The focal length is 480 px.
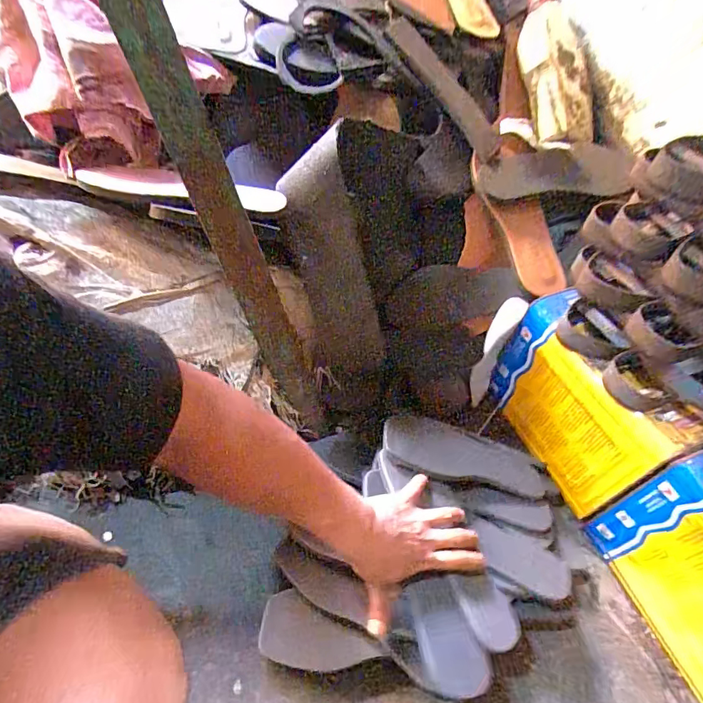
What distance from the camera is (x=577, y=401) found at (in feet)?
2.15

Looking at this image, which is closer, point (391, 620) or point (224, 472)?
point (224, 472)

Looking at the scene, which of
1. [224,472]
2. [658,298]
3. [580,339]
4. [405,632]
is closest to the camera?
[224,472]

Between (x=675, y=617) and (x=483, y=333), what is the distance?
427mm

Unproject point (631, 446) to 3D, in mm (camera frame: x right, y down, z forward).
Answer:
(340, 118, 600)

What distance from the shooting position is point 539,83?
0.81m

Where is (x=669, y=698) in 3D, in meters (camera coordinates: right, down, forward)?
(0.378, 0.416, 0.575)

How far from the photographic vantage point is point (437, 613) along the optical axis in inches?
20.37

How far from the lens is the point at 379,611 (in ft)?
1.73

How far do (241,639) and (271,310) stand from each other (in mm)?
404

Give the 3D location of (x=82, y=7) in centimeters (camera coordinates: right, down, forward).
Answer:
(-30.0, -38.1, 53.0)

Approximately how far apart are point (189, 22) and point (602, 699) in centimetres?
116.7

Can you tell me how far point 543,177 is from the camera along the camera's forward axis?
0.77 meters

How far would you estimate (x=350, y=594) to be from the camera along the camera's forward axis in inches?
22.18

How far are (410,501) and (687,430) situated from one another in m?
0.33

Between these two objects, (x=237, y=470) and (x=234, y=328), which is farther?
(x=234, y=328)

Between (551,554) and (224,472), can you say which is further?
(551,554)

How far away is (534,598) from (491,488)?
0.446 ft

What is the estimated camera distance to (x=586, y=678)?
1.868 feet

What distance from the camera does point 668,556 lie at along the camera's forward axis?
0.59 m

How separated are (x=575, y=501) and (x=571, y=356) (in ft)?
0.70

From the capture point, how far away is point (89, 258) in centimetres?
52.9

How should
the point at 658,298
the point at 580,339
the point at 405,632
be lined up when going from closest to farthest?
the point at 405,632
the point at 658,298
the point at 580,339
